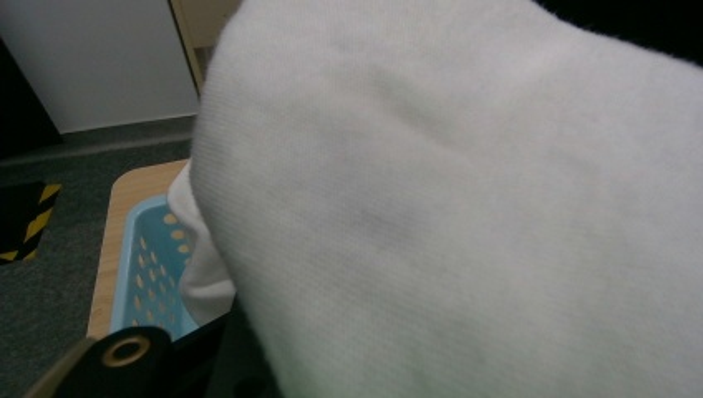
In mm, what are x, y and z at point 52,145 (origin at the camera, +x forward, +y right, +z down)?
(1303, -1094, -198)

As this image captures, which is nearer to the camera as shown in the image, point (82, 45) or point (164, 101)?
point (82, 45)

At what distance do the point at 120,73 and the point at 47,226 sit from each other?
1.835ft

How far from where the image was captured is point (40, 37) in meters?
1.098

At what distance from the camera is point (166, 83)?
1329mm

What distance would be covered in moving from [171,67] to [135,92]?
0.544 ft

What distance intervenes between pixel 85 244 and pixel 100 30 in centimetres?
67.9

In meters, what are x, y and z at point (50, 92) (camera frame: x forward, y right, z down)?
(1.211, -1.022, -0.364)

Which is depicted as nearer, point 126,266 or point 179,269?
point 126,266

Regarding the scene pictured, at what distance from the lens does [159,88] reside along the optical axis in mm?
1332

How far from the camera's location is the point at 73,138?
1.318 meters

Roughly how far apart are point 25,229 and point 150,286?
3.858 ft

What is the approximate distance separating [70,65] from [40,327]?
2.726 feet

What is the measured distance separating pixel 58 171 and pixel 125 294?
1372mm

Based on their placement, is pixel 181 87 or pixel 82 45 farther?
pixel 181 87

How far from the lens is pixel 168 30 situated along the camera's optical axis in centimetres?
120.9

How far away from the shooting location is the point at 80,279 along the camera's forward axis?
962 mm

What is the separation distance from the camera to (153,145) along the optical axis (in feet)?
4.406

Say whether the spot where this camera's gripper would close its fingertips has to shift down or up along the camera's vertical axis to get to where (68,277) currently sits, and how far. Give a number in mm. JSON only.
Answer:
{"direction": "down", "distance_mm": 205}

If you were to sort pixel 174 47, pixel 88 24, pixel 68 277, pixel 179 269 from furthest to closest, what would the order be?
1. pixel 174 47
2. pixel 88 24
3. pixel 68 277
4. pixel 179 269

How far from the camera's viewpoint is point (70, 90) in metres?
1.226

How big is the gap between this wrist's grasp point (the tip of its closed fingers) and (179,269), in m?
0.218

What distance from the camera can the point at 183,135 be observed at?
139.7 centimetres

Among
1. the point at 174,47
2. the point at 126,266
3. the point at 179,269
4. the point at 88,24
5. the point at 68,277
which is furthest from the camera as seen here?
the point at 174,47

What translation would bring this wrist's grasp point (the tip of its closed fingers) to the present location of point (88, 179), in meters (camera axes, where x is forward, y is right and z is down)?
(1.100, -0.904, -0.073)

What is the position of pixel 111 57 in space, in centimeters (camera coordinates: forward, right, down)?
(120.4, -81.0, -48.0)
